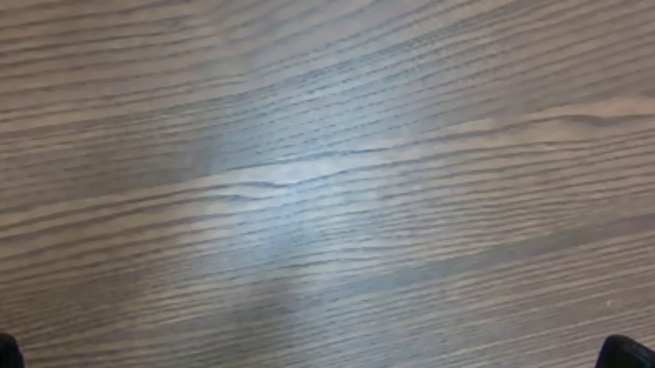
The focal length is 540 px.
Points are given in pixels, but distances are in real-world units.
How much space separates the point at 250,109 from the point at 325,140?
0.04 meters

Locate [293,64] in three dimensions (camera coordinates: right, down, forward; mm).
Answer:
(-19, -67, 299)

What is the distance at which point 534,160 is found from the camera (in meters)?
0.32

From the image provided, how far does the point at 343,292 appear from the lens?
0.967ft

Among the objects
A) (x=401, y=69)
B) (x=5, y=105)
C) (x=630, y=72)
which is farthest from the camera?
(x=630, y=72)

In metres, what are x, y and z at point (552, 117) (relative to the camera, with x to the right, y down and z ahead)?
(0.134, -0.040, 0.328)

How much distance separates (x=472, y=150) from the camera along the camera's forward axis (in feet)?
1.04

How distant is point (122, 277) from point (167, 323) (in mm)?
33

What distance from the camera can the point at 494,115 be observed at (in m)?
0.32

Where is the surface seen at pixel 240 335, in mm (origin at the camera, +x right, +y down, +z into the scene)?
(-46, 79, 282)

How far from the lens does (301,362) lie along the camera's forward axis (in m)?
0.29

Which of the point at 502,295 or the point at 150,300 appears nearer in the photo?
the point at 150,300

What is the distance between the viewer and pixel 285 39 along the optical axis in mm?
299

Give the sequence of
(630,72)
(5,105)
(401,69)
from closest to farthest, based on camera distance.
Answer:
(5,105) → (401,69) → (630,72)

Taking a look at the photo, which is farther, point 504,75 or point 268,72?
point 504,75

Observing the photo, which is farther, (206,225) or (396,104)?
(396,104)

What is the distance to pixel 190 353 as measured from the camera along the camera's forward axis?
0.28 metres

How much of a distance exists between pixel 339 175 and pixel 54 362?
17.5 centimetres

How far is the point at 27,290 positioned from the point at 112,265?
4.3 cm

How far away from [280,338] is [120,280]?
88mm

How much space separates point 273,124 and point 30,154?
0.13 m

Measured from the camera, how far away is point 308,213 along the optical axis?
11.57 inches

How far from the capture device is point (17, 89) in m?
0.27
